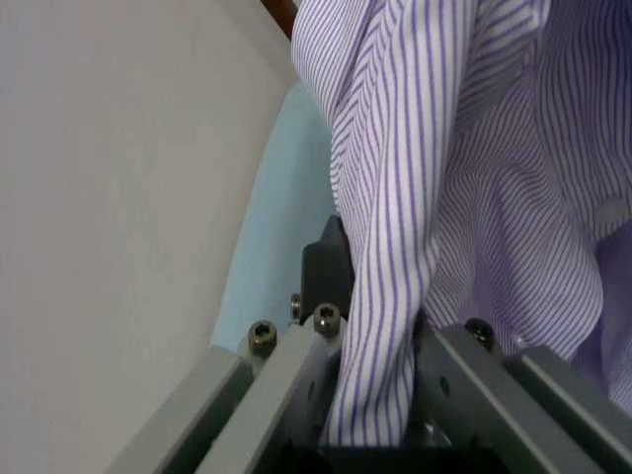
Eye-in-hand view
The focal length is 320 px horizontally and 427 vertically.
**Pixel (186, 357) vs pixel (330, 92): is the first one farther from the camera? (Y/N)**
Y

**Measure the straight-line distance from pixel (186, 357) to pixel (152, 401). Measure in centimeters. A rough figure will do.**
roughly 6 centimeters

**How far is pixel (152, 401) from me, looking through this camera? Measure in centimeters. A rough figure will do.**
roughly 45 centimeters

